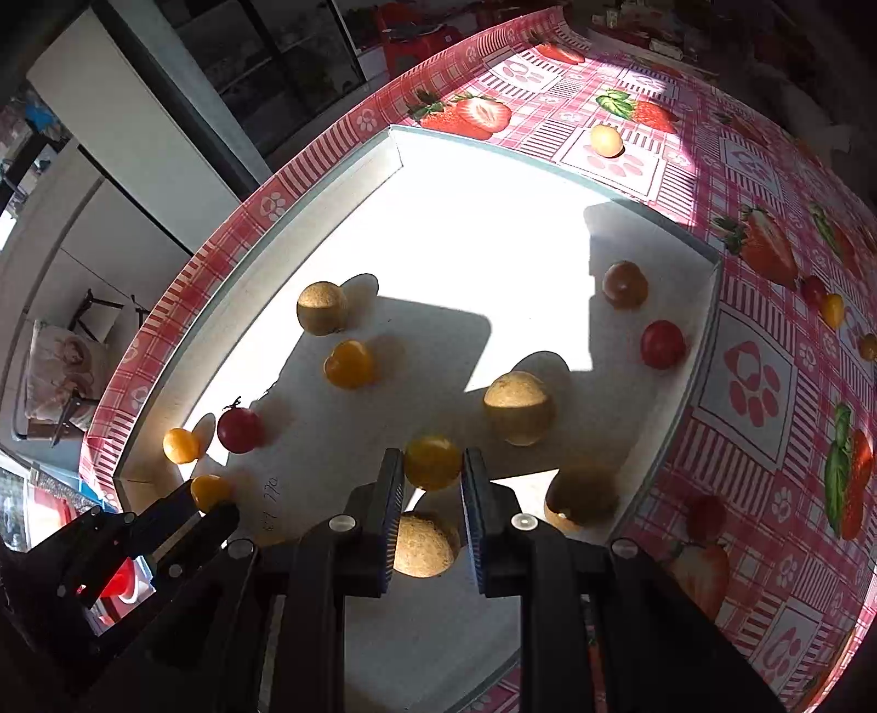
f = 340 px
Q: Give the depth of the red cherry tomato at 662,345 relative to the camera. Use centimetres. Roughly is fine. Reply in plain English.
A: Seen from the camera, the red cherry tomato at 662,345 lies at a depth of 12 cm.
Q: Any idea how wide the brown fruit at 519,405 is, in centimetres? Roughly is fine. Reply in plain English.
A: The width across the brown fruit at 519,405 works out to 2 cm.
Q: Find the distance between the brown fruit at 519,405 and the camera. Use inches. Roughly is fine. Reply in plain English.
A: The z-distance from the camera to the brown fruit at 519,405 is 4 in.
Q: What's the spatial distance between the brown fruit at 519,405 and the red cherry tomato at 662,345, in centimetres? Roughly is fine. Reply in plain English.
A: The red cherry tomato at 662,345 lies at a distance from the brown fruit at 519,405 of about 7 cm.
